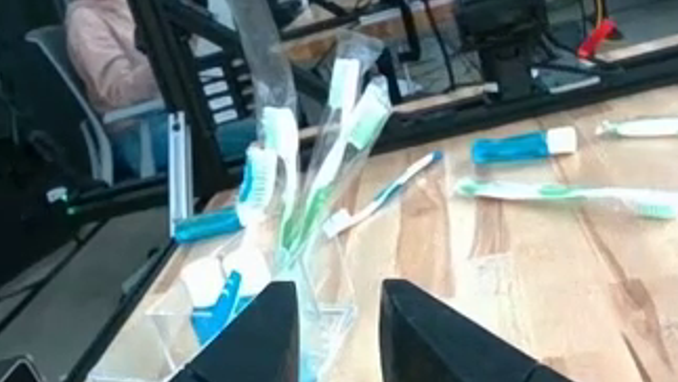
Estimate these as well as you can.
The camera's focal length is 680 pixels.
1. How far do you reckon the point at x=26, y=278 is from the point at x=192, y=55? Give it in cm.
286.5
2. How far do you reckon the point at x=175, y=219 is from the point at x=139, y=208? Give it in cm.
14.8
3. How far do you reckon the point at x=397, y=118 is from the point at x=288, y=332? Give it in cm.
73.7
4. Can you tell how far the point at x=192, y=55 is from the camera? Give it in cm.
78.1
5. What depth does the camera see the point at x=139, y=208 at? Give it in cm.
85.4
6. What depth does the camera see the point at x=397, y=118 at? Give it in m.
0.812
